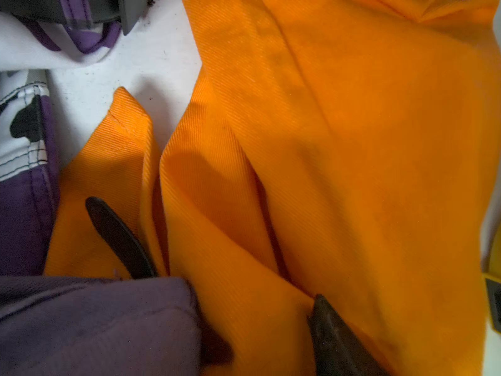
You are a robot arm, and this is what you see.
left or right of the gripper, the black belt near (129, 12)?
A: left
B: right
A
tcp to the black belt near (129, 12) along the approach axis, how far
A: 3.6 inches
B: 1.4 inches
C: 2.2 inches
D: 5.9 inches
A
